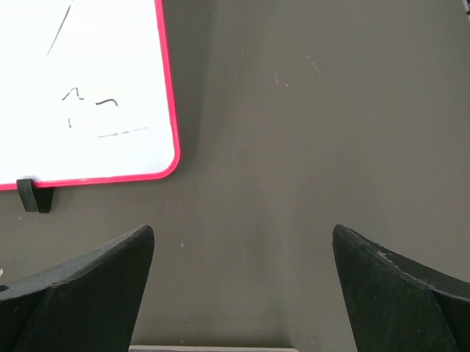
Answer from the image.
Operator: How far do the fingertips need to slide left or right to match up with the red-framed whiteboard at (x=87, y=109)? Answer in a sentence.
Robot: To be in line with the red-framed whiteboard at (x=87, y=109), the fingertips should slide 13.6 centimetres left.
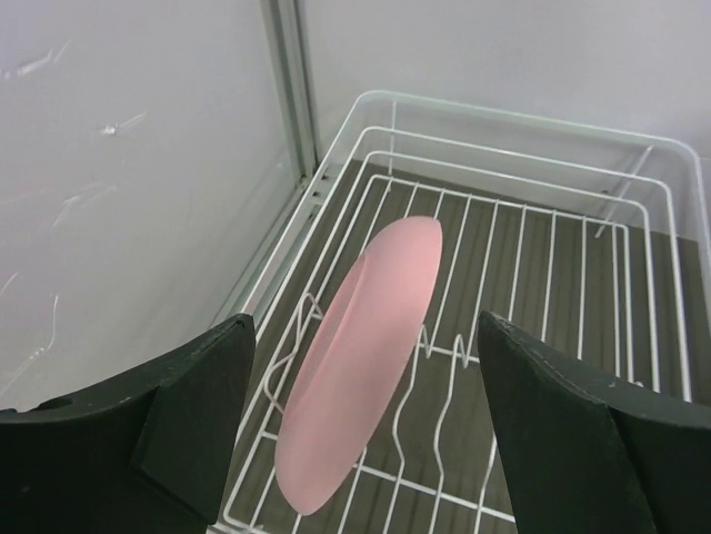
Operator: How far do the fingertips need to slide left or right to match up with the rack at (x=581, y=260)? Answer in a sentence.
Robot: To be in line with the rack at (x=581, y=260), the fingertips should slide 22.2 centimetres right.
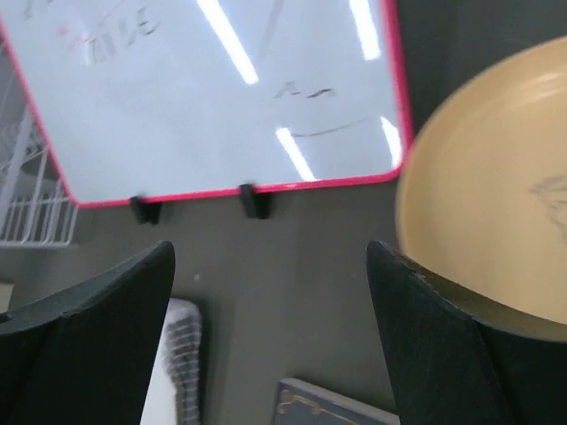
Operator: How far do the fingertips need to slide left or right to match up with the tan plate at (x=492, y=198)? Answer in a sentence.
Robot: To be in line with the tan plate at (x=492, y=198), the fingertips should slide 13.7 centimetres right.
